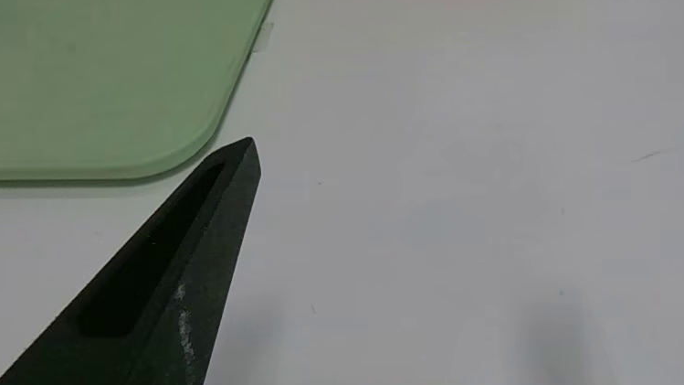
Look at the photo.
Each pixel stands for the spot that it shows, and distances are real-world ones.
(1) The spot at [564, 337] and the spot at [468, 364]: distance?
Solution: 3.4 cm
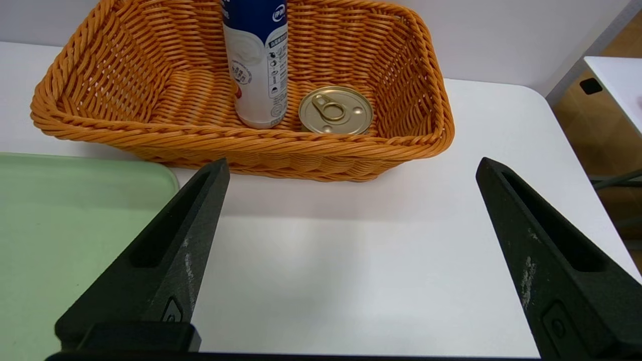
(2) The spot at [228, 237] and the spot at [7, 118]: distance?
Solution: 26.7 cm
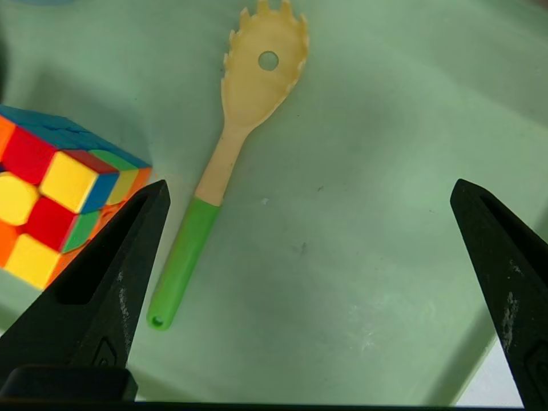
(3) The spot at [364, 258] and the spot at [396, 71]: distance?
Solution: 10.3 cm
